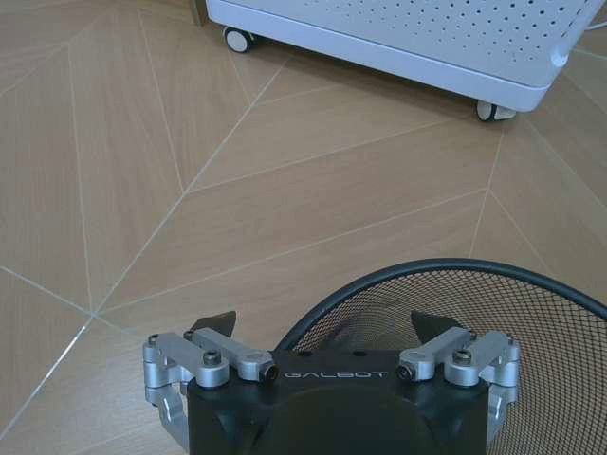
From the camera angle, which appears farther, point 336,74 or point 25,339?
point 336,74

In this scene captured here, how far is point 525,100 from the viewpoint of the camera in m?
0.526

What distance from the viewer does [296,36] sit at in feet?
1.959

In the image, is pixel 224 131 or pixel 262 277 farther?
pixel 224 131

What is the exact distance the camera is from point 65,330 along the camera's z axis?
441 mm

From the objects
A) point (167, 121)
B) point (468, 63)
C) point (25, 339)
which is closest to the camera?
point (25, 339)

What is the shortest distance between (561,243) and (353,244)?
0.289 metres

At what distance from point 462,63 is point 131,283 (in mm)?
541

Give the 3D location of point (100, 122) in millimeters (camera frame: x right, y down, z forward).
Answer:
(-336, -181, 609)

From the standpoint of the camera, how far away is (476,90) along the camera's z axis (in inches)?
21.38

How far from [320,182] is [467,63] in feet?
0.870

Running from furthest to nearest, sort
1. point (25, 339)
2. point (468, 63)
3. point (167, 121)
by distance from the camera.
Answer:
1. point (167, 121)
2. point (468, 63)
3. point (25, 339)

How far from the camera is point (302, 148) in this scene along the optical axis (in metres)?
0.585

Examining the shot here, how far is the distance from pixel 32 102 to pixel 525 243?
0.813m

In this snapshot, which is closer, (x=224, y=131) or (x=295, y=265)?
(x=295, y=265)

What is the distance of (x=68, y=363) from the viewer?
0.422 metres

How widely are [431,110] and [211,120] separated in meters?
0.368

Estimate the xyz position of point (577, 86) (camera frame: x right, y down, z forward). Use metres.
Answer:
(0.489, -0.261, 0.656)

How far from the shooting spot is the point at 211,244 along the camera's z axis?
0.502m

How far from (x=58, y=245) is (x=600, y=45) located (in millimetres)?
1002

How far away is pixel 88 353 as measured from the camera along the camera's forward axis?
1.405 ft

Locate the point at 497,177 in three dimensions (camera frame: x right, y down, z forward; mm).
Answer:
(295, -83, 560)

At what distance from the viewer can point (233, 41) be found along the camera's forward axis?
671mm
